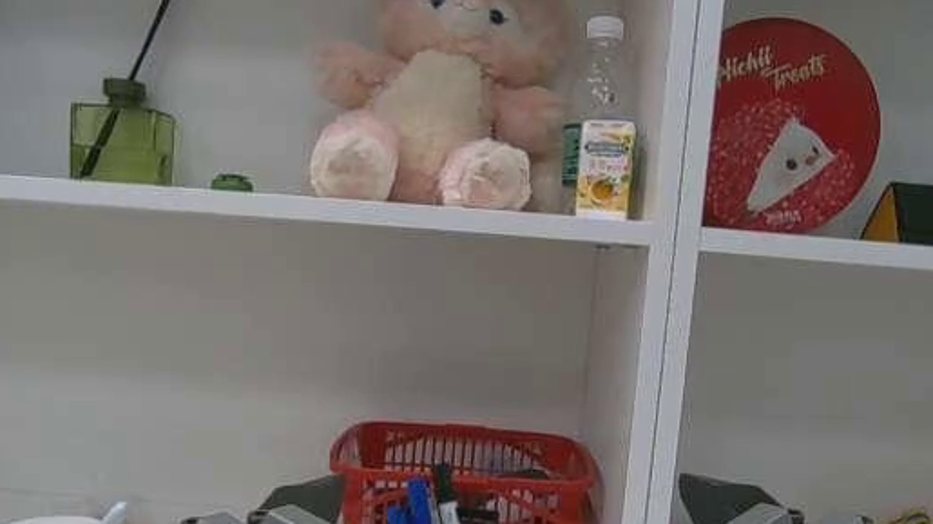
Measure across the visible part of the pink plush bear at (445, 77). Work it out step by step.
Physical span ≈ 20.8 cm
Edges: (321, 68), (538, 84)
Span in pixels = √((538 - 321)² + (84 - 68)²) = 218 px
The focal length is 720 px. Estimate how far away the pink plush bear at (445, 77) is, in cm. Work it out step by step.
Distance = focal length × physical span / span in pixels = 720 × 20.8 / 218 = 68.7 cm
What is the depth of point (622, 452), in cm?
58.7
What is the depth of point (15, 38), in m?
0.751
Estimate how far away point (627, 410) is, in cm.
58.3
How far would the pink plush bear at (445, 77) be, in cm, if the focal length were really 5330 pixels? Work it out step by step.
Distance = focal length × physical span / span in pixels = 5330 × 20.8 / 218 = 508.6 cm
